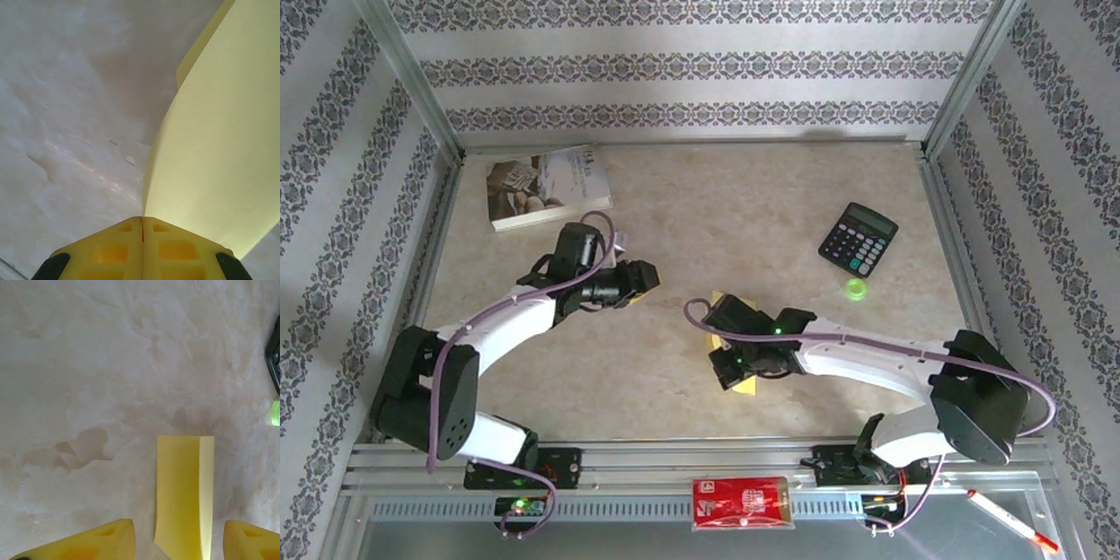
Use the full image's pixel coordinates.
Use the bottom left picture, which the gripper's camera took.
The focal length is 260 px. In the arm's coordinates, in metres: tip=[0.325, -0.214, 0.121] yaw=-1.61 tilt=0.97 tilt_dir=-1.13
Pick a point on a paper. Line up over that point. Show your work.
Paper: pixel (180, 489)
Spot straight below the gripper: (43, 486)
Offset right in the picture ≈ 0.101 m
Offset up in the picture ≈ -0.016 m
Picture right, in the arm's axes = (cos(yaw), sin(yaw)) = (cos(-1.61), sin(-1.61)) = (-0.039, -0.999)
Picture up, in the arm's axes = (-sin(yaw), cos(yaw)) = (0.999, -0.039)
Move = offset right × picture right + offset up × picture up = 0.101 × (-0.039, -0.999) + (-0.016) × (0.999, -0.039) = (-0.020, -0.100) m
Goal = tip + move = (0.325, -0.214) + (-0.020, -0.100) = (0.305, -0.314) m
Distance to move = √((-0.020)² + (-0.100)²) = 0.102 m
Lined up to begin with (within 0.02 m)? 0.102 ≥ 0.02, so no
